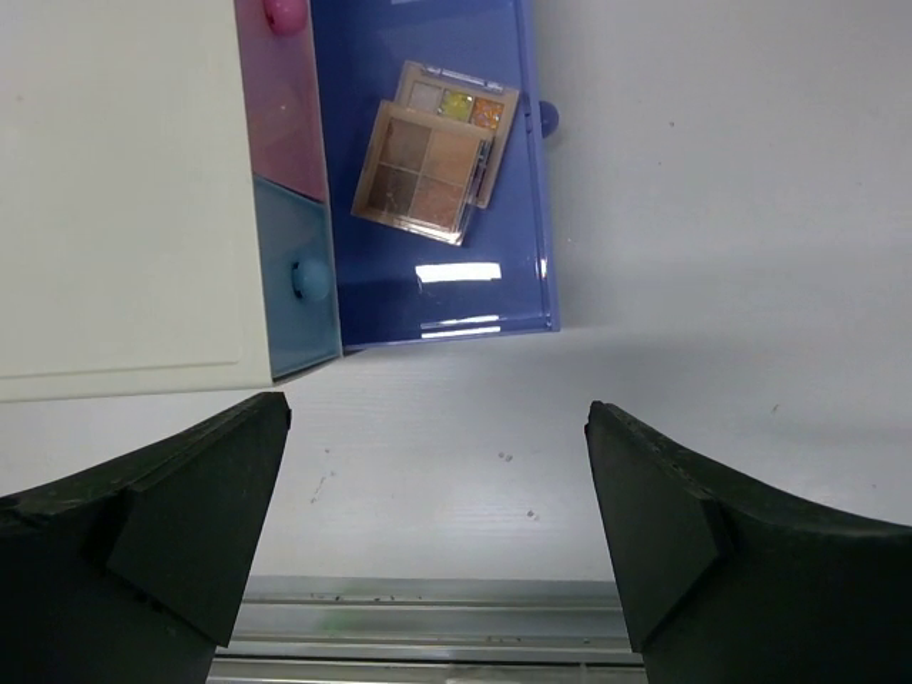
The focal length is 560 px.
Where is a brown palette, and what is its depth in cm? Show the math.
Pixel: (425, 160)
Opposite edges: (406, 229), (438, 116)
Size in the image = sqrt((438 - 406)^2 + (229 - 116)^2) = 117 px
True size: about 6.6 cm
Distance from the camera = focal length * true size / size in the image = 560 * 6.6 / 117 = 31.6 cm
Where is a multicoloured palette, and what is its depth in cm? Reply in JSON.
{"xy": [445, 93], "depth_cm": 33.0}
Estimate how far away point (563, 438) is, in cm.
35.1
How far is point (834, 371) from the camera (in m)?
0.325
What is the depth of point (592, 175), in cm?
33.3
